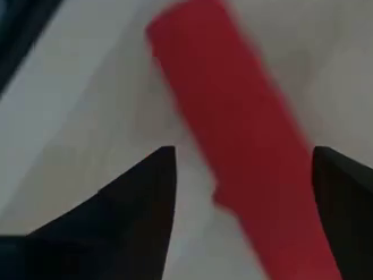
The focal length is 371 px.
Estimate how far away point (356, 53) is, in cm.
17.7
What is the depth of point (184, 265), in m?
0.19
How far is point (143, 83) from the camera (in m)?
0.18
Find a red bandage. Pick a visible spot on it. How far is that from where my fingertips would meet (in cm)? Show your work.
Where the fingertips would meet: pixel (245, 161), depth ~ 10.9 cm
Red bandage: pixel (240, 178), depth ~ 14.7 cm
Forward = object depth - fingertip depth = 14.7 - 10.9 = 3.8 cm
Right of the fingertips ~ 0.2 cm
Down from the fingertips ~ 1.3 cm
Straight-line distance = sqrt(forward**2 + right**2 + down**2) = sqrt(3.8**2 + 0.2**2 + 1.3**2) = 4.0 cm
